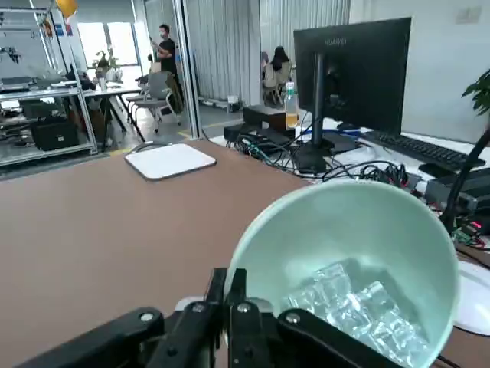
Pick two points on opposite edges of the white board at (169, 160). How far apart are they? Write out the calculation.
Physical size ≈ 24.2 cm
Endpoints: (135, 168), (203, 153)
Size in pixels = sqrt((203 - 135)^2 + (168 - 153)^2) = 70 px
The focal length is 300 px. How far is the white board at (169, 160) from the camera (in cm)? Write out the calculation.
Depth = focal length * physical size / size in pixels = 300 * 24.2 / 70 = 103.7 cm
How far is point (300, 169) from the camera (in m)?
0.924
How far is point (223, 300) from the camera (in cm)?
12.5
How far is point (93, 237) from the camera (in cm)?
62.1
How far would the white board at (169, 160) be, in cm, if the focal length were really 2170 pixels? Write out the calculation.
Depth = focal length * physical size / size in pixels = 2170 * 24.2 / 70 = 750.2 cm
